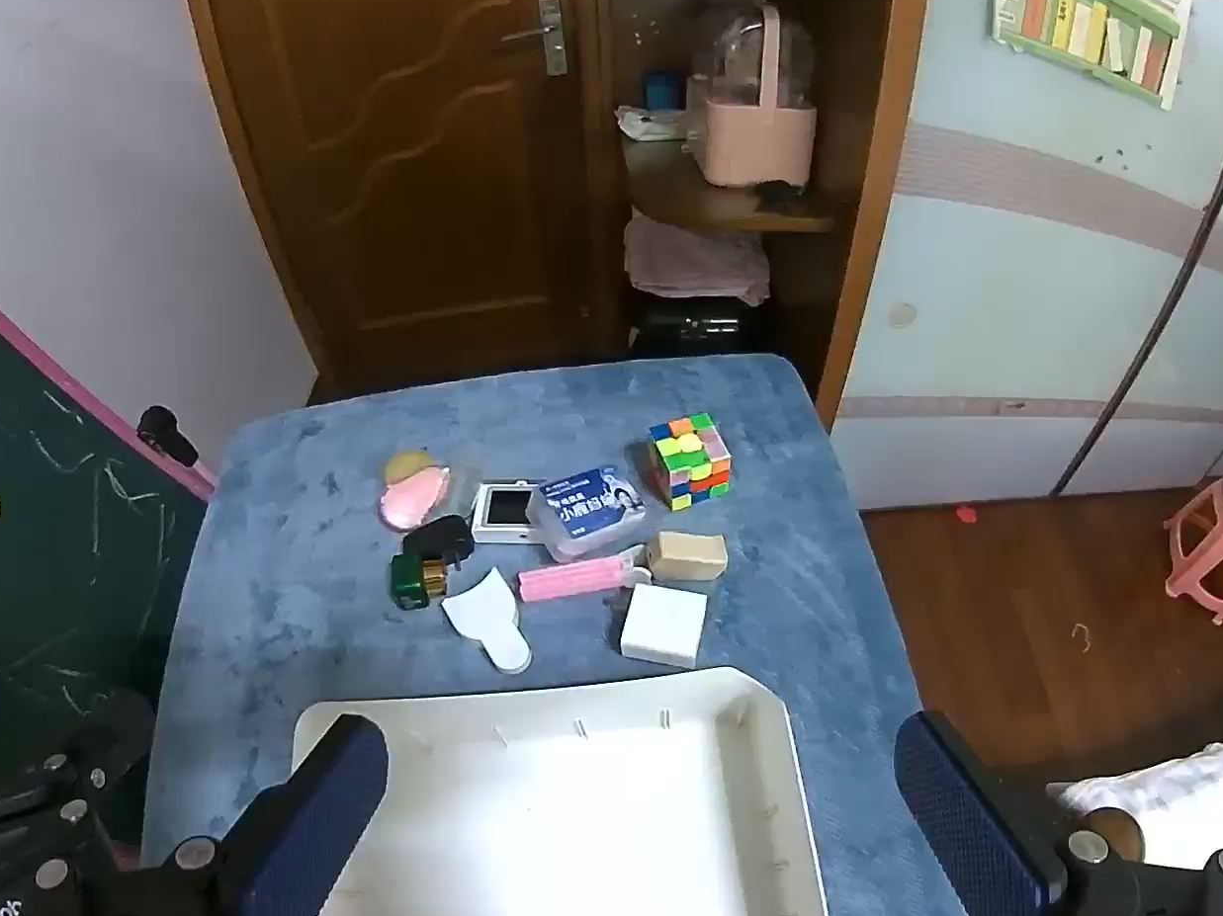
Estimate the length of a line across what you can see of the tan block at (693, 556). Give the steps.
True span ~ 6.2 cm
Edge pixels: (647, 556), (727, 556)
Span in pixels = 727 - 647 = 80 px
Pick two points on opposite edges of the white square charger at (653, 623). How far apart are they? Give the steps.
True span ~ 5.6 cm
Edge pixels: (625, 619), (701, 632)
Span in pixels = sqrt((701 - 625)**2 + (632 - 619)**2) = 77 px
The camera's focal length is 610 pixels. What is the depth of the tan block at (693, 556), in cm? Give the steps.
Depth = focal length * true span / span in pixels = 610 * 6.2 / 80 = 47.3 cm
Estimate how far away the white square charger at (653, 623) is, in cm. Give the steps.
Depth = focal length * true span / span in pixels = 610 * 5.6 / 77 = 44.4 cm
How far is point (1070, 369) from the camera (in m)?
0.977
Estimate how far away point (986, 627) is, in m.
1.168
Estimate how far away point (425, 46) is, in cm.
89.4
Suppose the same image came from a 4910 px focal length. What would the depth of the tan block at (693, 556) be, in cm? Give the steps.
Depth = focal length * true span / span in pixels = 4910 * 6.2 / 80 = 380.5 cm
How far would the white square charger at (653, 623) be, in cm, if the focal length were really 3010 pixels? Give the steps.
Depth = focal length * true span / span in pixels = 3010 * 5.6 / 77 = 218.9 cm
